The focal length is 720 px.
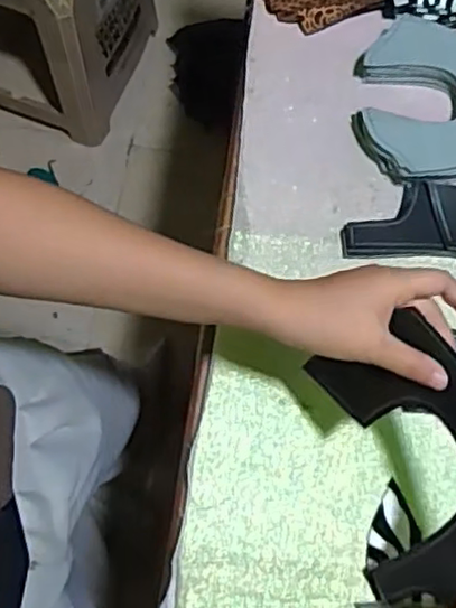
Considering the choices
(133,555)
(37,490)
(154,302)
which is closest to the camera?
(154,302)

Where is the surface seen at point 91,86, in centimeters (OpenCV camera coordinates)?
(-23.8, -37.9, 122.6)

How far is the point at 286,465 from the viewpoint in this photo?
1.879ft

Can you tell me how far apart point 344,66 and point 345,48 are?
0.066ft

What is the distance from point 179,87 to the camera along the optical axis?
4.668 feet

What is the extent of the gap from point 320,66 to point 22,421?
0.41m

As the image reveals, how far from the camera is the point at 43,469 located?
555 millimetres

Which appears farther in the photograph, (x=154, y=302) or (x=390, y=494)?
(x=390, y=494)

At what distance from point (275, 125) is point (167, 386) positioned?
0.66 m

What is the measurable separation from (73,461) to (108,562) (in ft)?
1.90

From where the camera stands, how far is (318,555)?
0.56 m

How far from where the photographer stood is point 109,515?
1.15 metres

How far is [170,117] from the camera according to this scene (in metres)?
1.41

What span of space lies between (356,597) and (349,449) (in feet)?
0.33

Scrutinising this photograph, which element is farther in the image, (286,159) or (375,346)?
(286,159)

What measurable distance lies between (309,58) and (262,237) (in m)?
0.19

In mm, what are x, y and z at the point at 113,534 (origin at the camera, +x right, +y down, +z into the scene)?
(-166, 330, 1137)

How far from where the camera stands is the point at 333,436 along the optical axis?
578 millimetres

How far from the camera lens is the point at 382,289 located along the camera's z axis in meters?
0.45

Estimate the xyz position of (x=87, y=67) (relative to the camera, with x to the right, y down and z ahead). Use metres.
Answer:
(-0.239, -0.403, 1.193)

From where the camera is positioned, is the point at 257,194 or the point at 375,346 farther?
the point at 257,194

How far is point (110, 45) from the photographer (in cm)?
122.1

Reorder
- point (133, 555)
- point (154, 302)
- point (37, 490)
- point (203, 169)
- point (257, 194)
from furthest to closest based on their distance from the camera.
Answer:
point (203, 169) → point (133, 555) → point (257, 194) → point (37, 490) → point (154, 302)
